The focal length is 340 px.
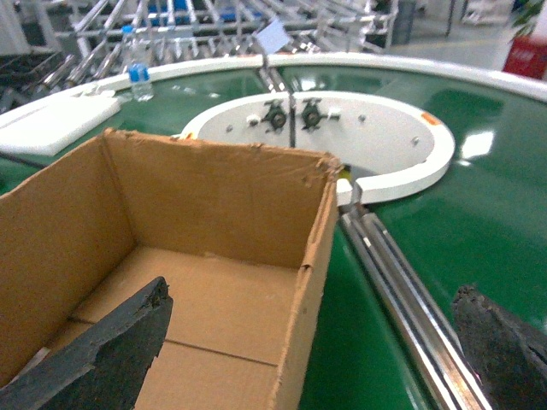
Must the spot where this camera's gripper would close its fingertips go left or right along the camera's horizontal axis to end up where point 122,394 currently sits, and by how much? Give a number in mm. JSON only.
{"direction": "left", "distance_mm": 43}

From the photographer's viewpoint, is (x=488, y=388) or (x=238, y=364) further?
(x=238, y=364)

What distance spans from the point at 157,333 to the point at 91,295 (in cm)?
44.5

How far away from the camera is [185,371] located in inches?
14.92

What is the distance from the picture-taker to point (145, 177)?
1.522 feet

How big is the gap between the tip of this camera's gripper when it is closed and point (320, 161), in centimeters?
29.5

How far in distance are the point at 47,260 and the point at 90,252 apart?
0.062m

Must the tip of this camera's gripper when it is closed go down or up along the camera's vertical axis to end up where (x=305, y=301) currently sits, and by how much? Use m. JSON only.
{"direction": "down", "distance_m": 0.041}

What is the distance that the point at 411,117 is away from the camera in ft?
2.975

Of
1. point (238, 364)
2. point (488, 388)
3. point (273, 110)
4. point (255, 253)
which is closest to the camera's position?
point (488, 388)

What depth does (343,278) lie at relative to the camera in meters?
0.507

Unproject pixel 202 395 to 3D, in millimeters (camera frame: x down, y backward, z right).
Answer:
(191, -358, -77)

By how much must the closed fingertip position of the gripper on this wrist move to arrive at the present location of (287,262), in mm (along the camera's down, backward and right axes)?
(49, -388, 6)

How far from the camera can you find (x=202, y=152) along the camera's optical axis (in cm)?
41.6

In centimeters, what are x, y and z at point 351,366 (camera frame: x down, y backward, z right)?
(17.8, -39.6, 8.6)

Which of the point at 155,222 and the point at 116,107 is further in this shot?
the point at 116,107

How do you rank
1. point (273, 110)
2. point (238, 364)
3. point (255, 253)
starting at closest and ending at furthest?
point (238, 364) < point (255, 253) < point (273, 110)

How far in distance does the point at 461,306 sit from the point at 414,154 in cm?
87.7

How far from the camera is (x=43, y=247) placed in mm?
390

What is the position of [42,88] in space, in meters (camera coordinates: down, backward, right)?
(-0.502, -1.385, -0.948)

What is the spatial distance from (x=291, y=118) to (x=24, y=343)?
0.871 metres

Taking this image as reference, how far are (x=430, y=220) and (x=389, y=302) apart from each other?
0.720ft

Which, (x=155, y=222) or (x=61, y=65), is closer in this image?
(x=155, y=222)

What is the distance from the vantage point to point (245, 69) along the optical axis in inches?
56.20

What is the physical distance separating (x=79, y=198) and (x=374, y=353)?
0.409 m

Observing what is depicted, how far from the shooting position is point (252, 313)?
17.37 inches

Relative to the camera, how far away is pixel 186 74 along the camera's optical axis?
1367 mm
